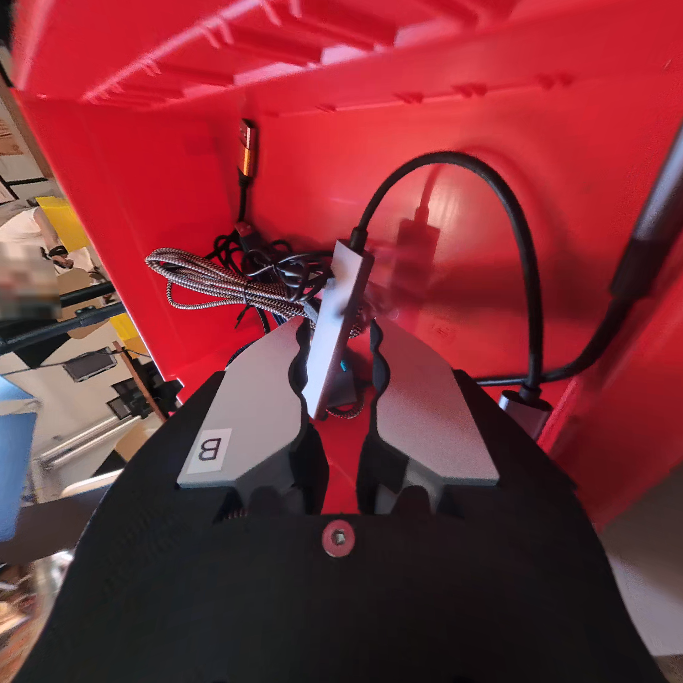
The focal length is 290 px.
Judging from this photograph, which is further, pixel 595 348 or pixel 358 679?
pixel 595 348

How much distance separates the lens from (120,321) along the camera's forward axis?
1.827m

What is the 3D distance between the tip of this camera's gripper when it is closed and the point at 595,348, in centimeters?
9.7

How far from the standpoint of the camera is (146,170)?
7.65 inches

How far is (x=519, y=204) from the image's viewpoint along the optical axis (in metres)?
0.097

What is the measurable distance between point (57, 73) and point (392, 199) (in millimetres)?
137

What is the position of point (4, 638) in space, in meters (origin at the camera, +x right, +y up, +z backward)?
(-3.867, -3.402, -3.288)

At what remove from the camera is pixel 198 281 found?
0.665ft

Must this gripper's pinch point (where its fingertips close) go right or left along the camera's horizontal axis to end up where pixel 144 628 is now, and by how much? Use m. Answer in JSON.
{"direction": "left", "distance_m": 0.027}

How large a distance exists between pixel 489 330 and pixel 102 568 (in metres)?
0.137

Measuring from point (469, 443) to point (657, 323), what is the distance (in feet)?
0.140

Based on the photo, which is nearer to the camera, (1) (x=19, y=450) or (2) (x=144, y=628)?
(2) (x=144, y=628)

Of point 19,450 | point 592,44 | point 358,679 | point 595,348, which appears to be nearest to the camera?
point 358,679

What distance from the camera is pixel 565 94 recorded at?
79 mm

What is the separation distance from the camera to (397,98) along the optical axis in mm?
104

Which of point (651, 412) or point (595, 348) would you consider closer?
point (651, 412)

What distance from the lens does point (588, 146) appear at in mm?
80

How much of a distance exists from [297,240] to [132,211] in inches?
4.71

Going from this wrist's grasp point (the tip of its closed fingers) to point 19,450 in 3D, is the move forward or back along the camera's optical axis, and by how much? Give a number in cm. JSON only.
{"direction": "forward", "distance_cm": 42.8}

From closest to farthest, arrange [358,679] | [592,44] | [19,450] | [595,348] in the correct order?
[358,679] → [592,44] → [595,348] → [19,450]

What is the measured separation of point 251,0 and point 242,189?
0.175 m

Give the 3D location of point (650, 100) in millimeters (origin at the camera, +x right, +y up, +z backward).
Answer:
(75, 58, -69)

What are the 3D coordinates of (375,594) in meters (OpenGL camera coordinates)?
(0.005, -0.038, -0.043)

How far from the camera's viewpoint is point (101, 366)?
2488 mm

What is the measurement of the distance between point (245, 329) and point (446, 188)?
0.240 m

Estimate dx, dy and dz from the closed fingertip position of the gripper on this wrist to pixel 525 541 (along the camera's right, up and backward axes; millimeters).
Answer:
(34, -46, 91)

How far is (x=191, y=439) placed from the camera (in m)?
0.071
